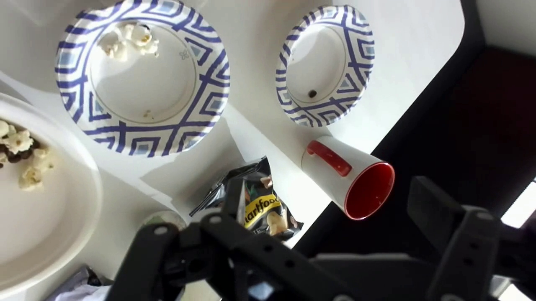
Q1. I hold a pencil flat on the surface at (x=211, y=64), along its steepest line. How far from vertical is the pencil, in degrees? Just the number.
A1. 34

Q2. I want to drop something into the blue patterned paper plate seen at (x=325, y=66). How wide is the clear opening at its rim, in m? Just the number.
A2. 0.134

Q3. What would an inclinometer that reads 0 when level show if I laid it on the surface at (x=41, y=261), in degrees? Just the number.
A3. 36

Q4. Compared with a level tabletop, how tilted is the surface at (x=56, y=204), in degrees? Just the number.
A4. 2

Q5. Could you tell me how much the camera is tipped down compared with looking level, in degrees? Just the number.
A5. 51

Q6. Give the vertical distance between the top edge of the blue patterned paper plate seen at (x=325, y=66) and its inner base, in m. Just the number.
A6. 0.036

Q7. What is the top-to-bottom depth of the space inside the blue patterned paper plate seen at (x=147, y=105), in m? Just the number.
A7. 0.035

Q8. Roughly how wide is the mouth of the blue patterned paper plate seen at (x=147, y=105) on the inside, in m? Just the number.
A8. 0.136

